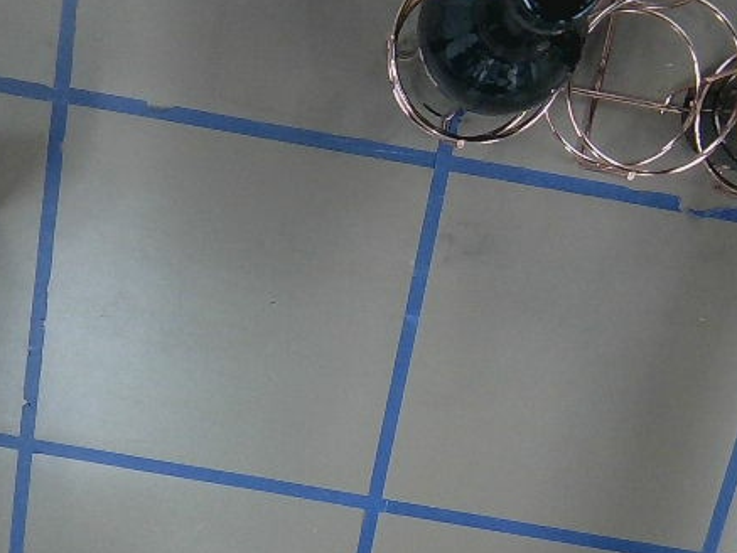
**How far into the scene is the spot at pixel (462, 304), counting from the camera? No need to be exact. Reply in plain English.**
From the viewpoint of this photo, the spot at pixel (462, 304) is 51 centimeters away.

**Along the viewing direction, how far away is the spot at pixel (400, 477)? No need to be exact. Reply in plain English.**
The camera sees the spot at pixel (400, 477) at a depth of 53 centimeters.

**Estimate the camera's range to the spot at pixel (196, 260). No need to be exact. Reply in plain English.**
Along the camera's viewing axis, the spot at pixel (196, 260) is 51 centimeters out.

